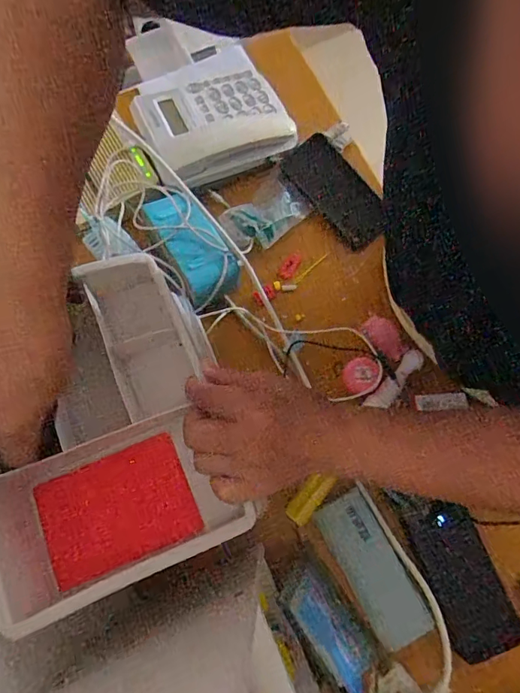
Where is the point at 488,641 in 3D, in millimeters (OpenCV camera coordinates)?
(237, 306, 474)

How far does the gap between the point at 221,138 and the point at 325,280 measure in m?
0.240

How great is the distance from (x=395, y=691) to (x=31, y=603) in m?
0.380

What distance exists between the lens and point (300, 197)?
2.103 feet

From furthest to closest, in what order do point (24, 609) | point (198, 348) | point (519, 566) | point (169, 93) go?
point (169, 93) > point (519, 566) > point (198, 348) > point (24, 609)

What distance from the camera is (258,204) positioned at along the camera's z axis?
0.634 meters

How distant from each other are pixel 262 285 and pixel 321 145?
22.8cm

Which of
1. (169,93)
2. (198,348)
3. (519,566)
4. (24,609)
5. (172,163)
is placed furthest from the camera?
(169,93)

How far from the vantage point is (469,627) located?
1.588 feet

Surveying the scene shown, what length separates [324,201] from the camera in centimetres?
64.1

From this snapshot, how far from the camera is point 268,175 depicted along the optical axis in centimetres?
64.7

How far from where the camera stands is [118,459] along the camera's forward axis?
0.354 m

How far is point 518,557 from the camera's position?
0.521 m

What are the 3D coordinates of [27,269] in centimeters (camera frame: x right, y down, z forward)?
(-14.9, -4.9, 29.2)

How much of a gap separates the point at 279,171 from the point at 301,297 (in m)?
0.187

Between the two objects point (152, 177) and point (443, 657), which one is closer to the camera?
point (443, 657)

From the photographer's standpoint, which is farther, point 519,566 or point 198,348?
point 519,566

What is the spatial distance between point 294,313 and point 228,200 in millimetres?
189

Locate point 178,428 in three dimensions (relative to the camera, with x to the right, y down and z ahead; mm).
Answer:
(-66, 67, 370)

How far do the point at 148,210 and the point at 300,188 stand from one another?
21.5 centimetres

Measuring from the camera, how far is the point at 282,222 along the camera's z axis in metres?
0.618

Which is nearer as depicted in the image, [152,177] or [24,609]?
[24,609]

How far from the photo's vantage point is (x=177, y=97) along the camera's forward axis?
2.188 ft
